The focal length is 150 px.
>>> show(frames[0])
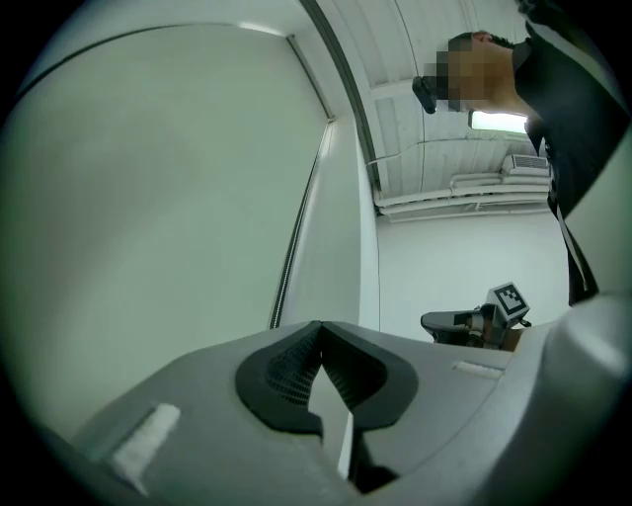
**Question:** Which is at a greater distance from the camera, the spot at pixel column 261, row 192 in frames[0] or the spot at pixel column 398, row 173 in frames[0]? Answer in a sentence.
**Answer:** Of the two, the spot at pixel column 261, row 192 in frames[0] and the spot at pixel column 398, row 173 in frames[0], the farther is the spot at pixel column 398, row 173 in frames[0].

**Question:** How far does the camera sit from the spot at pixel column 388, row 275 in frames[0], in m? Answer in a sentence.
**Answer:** The spot at pixel column 388, row 275 in frames[0] is at a depth of 1.696 metres.

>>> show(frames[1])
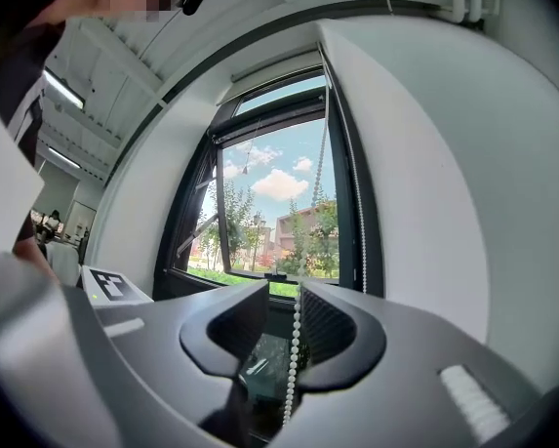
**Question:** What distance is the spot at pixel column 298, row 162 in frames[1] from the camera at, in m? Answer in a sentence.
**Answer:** The z-distance from the camera to the spot at pixel column 298, row 162 in frames[1] is 0.617 metres.

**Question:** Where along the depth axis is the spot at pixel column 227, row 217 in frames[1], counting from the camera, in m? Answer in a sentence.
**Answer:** The spot at pixel column 227, row 217 in frames[1] lies at roughly 0.779 metres from the camera.

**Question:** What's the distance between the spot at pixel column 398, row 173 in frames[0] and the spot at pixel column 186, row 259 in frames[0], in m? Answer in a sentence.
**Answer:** The distance separating the spot at pixel column 398, row 173 in frames[0] and the spot at pixel column 186, row 259 in frames[0] is roughly 2.107 metres.

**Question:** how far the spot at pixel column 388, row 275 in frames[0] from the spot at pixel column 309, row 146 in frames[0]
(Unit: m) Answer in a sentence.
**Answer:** A string stretched from the spot at pixel column 388, row 275 in frames[0] to the spot at pixel column 309, row 146 in frames[0] would measure 1.605 metres.

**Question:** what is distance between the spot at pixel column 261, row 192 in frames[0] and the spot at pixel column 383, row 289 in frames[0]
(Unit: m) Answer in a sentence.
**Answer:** From the spot at pixel column 261, row 192 in frames[0] to the spot at pixel column 383, row 289 in frames[0] it is 1.712 metres.

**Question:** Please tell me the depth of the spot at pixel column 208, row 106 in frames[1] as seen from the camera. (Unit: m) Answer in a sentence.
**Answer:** Seen from the camera, the spot at pixel column 208, row 106 in frames[1] lies at a depth of 0.702 metres.

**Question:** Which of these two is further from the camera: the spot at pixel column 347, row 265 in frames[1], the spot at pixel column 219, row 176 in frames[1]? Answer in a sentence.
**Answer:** Of the spot at pixel column 347, row 265 in frames[1] and the spot at pixel column 219, row 176 in frames[1], the one farther from the camera is the spot at pixel column 219, row 176 in frames[1].

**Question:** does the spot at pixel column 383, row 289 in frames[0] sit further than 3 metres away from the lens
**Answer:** No.

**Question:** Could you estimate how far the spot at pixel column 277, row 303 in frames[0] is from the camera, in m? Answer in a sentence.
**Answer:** The spot at pixel column 277, row 303 in frames[0] lies at roughly 0.413 metres from the camera.

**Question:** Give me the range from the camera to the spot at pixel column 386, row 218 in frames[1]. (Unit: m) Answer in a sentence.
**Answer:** The camera depth at the spot at pixel column 386, row 218 in frames[1] is 0.243 metres.

